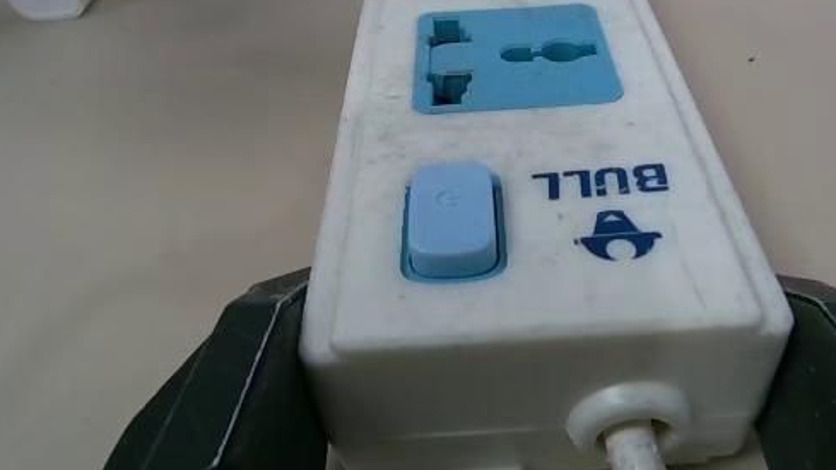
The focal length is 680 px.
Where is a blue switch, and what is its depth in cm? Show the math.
Position in the image: (448, 221)
Edges: (404, 222), (501, 222)
Apparent size = 501 - 404 = 97 px
Real size ≈ 1.2 cm
Distance = focal length · real size / apparent size = 680 · 1.2 / 97 = 8.4 cm
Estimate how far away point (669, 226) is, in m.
0.082
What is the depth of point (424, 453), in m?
0.084
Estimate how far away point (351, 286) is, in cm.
7.7
